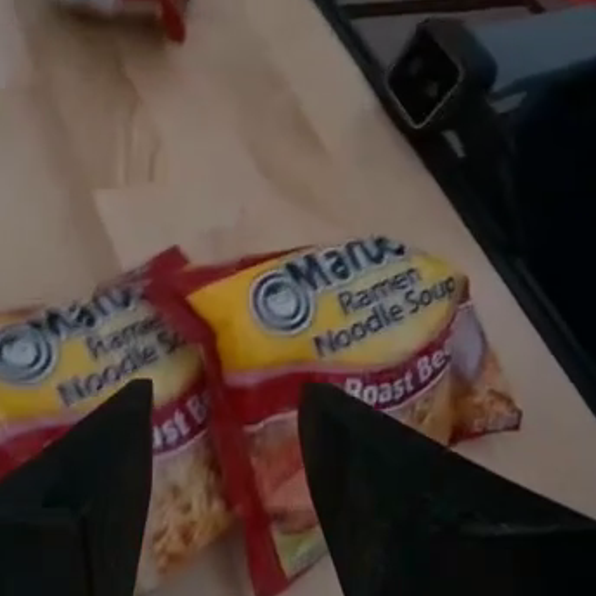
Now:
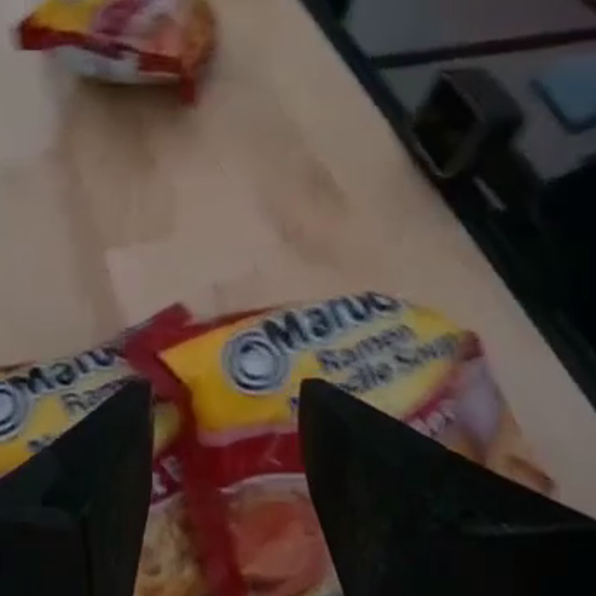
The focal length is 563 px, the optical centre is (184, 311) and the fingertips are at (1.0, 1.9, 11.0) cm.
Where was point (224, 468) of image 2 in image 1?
[249, 407]
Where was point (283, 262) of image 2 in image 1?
[275, 207]
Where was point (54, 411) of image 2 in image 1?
[80, 354]
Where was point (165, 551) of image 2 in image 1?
[194, 490]
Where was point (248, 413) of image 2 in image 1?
[274, 352]
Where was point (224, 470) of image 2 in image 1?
[249, 409]
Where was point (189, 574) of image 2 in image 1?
[217, 509]
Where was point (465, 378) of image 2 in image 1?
[458, 319]
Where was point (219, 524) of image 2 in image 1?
[243, 461]
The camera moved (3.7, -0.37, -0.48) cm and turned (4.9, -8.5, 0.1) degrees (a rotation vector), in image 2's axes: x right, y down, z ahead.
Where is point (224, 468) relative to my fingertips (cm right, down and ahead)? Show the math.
Same point in image 1: (249, 407)
Lens distortion: small
Corrected for the turn = (249, 407) rotated by (-4.9, 8.5, -0.1) degrees = (338, 461)
Shift in x = 338 − 224 = 114 px
Pixels from centre = 338 − 184 = 154 px
Depth = (focal length × move right − pixels from centre × move ahead) / shift = (563 × 3.7 − 154 × (-0.48)) / 114 = (2083.1 − (-73.92)) / 114 = 2157.02 / 114 = 18.9 cm
Right of the camera = (x − centre x) × depth / focal length = (224 − 184) × 18.9 / 563 = 1.3 cm
Down from the camera = (y − centre y) × depth / focal length = (468 − 311) × 18.9 / 563 = 5.3 cm
From the fingertips = (right, down, depth) − fingertips = (1.3, 5.3, 18.9) − (1.0, 1.9, 11.0) = (0.3, 3.4, 7.9) cm
If I closed now, would that point be between the fingertips? no
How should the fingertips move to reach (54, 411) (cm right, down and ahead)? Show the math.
Same point in image 1: (80, 354)
Lens distortion: small
Corrected for the turn = (80, 354) rotated by (-4.9, 8.5, -0.1) degrees = (164, 402)
Shift in x = 164 − 54 = 110 px
Pixels from centre = 164 − 184 = -20 px
Depth = (focal length × move right − pixels from centre × move ahead) / shift = (563 × 3.7 − (-20) × (-0.48)) / 110 = (2083.1 − 9.6) / 110 = 2073.5 / 110 = 18.9 cm
Right of the camera = (x − centre x) × depth / focal length = (54 − 184) × 18.9 / 563 = -4.4 cm
Down from the camera = (y − centre y) × depth / focal length = (411 − 311) × 18.9 / 563 = 3.4 cm
From the fingertips = (right, down, depth) − fingertips = (-4.4, 3.4, 18.9) − (1.0, 1.9, 11.0) = (-5.4, 1.5, 7.9) cm
If I closed now, would that point be between the fingertips? no
